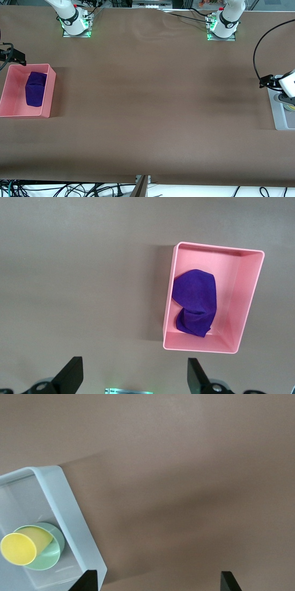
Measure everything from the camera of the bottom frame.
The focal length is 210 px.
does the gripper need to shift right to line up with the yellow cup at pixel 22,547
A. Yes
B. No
B
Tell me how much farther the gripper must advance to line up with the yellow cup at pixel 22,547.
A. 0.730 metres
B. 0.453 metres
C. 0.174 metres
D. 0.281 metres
D
